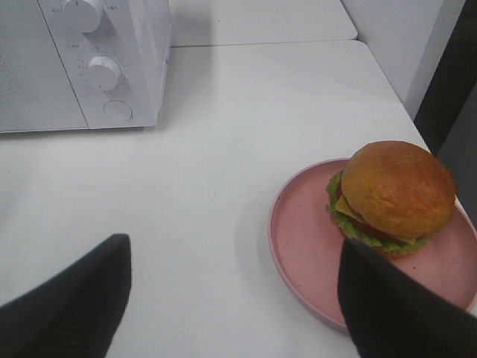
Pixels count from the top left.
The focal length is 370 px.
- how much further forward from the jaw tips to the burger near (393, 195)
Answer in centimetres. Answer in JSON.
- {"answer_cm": 20.0}
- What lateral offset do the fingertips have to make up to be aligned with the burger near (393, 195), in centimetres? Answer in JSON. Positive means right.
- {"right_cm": 14.3}
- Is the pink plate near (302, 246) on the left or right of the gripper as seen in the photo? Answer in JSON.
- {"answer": "right"}
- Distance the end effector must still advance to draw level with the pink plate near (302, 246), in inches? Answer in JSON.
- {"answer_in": 9.4}
